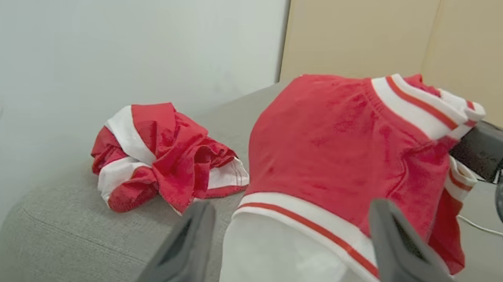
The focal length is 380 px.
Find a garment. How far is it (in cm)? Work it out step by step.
Location: (157, 157)
Endpoints: (93, 162), (235, 154)
Apparent size = sqrt((235 - 93)^2 + (162 - 154)^2) = 142 px
Real size ≈ 17.0 cm
Depth = focal length * real size / apparent size = 380 * 17.0 / 142 = 45.5 cm
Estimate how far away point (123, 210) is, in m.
0.434
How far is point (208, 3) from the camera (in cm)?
107.0
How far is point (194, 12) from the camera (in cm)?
101.9
